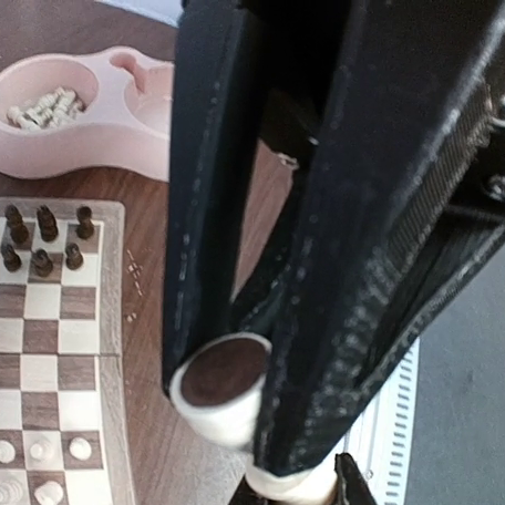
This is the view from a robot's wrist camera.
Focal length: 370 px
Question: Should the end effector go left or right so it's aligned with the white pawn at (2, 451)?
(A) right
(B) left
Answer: B

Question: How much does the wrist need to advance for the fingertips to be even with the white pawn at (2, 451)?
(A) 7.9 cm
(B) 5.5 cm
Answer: B

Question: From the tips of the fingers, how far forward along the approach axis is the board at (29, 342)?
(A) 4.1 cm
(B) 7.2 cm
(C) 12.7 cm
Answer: C

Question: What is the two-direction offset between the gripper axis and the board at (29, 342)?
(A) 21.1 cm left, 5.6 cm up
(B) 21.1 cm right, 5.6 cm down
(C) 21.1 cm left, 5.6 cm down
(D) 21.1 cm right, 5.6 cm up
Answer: C

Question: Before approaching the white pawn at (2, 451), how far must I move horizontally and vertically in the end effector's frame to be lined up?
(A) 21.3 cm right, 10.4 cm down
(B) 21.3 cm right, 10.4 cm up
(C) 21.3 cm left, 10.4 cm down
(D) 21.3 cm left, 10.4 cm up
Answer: C

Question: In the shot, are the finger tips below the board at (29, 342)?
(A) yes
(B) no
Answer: A

